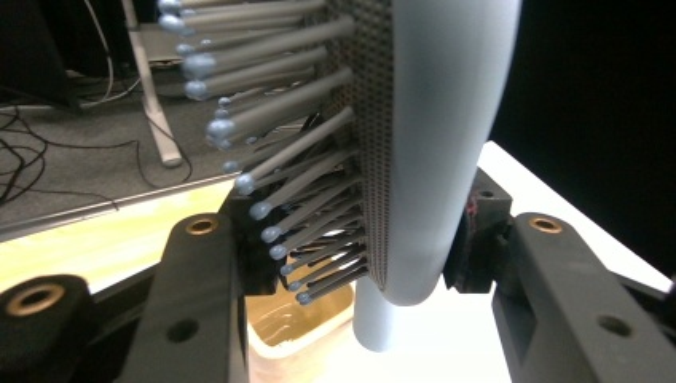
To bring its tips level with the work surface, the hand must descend 25.1 centimeters.
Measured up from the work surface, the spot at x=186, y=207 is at 0.0 centimeters.
